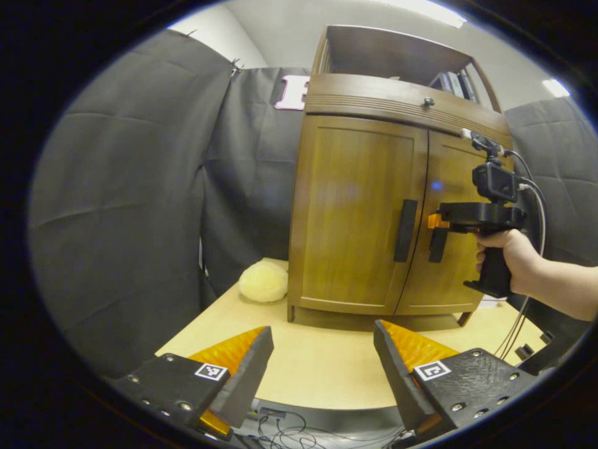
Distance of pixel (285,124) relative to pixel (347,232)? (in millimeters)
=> 814 mm.
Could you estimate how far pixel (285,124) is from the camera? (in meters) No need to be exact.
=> 0.96 m.
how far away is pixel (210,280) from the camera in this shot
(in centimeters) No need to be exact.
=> 117 cm.
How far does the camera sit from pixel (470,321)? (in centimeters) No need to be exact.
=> 49 cm.
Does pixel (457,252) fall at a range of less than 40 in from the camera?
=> Yes.
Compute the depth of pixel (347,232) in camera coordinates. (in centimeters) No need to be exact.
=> 50 cm.
